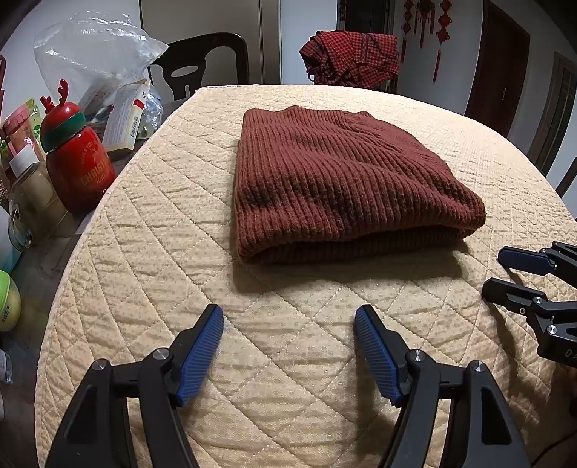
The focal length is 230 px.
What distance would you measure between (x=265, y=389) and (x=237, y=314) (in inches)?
1.74

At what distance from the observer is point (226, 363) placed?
0.332 ft

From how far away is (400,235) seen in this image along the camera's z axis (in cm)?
14.0

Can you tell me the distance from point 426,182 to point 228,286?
14.8cm

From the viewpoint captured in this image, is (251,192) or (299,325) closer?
(299,325)

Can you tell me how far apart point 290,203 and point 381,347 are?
87 millimetres

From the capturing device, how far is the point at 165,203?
18.5cm

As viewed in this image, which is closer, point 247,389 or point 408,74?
point 247,389

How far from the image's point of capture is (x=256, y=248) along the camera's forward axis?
0.409ft

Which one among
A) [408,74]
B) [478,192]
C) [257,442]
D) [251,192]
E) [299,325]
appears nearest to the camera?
[257,442]

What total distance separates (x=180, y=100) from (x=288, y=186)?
0.559m

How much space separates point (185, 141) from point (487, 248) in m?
0.363

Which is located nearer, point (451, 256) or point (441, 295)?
point (441, 295)

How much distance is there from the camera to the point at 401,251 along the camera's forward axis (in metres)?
0.149

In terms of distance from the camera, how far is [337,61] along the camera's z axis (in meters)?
0.819

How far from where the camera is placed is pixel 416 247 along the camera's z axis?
0.497 ft

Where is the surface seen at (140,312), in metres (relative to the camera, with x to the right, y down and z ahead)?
(-0.092, 0.048, 0.117)

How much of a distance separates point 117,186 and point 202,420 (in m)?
0.246

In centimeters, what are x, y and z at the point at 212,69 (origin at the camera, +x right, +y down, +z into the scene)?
(-24.6, -54.5, 59.3)

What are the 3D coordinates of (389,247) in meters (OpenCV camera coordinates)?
(0.066, 0.009, 0.141)

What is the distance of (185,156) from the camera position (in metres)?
0.241

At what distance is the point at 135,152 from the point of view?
0.942 feet

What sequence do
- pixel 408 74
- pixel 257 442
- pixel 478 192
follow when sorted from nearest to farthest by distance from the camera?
pixel 257 442 < pixel 478 192 < pixel 408 74
